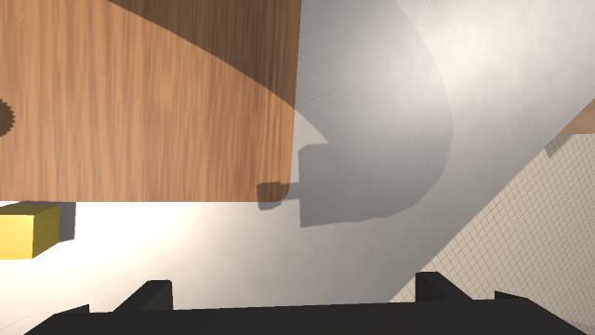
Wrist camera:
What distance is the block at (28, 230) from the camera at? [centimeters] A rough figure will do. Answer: It's 15 cm away.
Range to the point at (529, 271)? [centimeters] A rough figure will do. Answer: I'd say 125 cm.
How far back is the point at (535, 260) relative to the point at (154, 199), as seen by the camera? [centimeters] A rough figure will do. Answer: The point at (535, 260) sits 107 cm further back.
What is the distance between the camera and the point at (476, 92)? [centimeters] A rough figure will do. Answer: That's 28 cm.
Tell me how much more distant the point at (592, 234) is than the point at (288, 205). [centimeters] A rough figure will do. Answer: The point at (592, 234) is 115 cm farther back.
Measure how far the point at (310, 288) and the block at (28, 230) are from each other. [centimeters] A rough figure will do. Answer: Best guess: 21 cm.
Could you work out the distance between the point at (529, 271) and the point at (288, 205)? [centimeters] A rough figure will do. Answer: The distance is about 160 cm.
